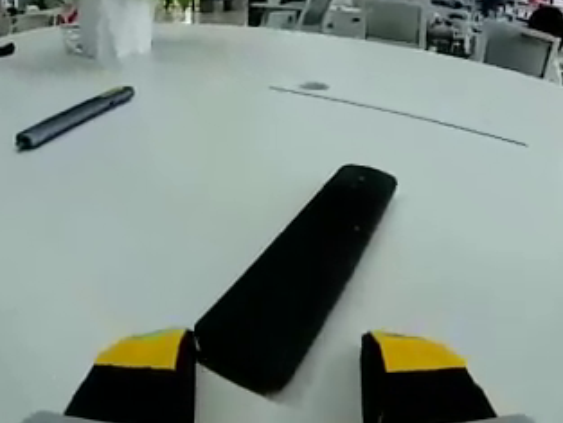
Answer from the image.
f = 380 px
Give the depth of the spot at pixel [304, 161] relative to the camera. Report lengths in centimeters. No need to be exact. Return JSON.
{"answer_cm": 26}
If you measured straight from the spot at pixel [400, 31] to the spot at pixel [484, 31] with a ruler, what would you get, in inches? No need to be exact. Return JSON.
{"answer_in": 28}
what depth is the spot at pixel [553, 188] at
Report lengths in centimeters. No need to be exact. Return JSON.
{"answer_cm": 25}
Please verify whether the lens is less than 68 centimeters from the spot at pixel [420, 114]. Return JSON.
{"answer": true}
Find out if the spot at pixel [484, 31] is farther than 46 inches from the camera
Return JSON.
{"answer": true}
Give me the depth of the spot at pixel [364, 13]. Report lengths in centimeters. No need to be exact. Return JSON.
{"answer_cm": 230}
